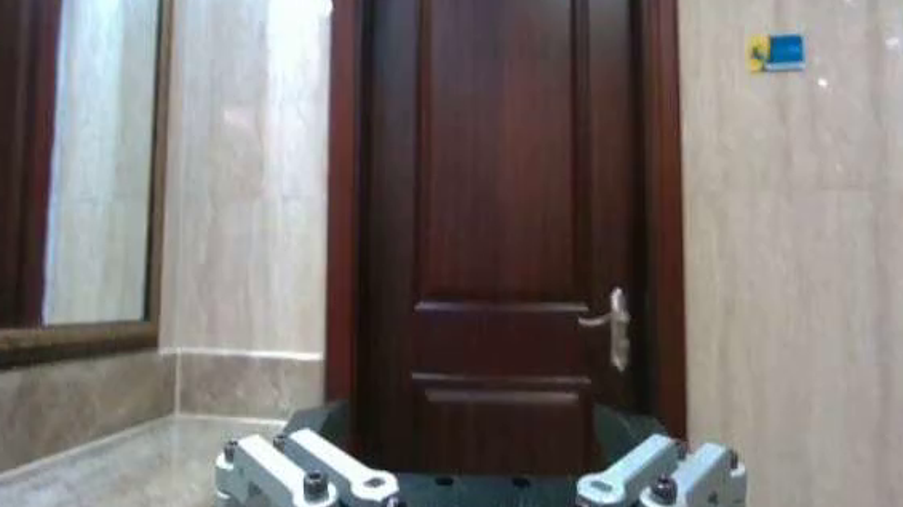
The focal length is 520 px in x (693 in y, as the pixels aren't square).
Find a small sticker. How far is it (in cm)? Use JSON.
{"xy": [769, 53], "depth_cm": 118.5}
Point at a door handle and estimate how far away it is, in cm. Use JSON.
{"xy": [617, 317], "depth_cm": 123.7}
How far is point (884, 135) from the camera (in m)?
1.15
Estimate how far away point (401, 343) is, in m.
1.30
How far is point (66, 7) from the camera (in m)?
1.32
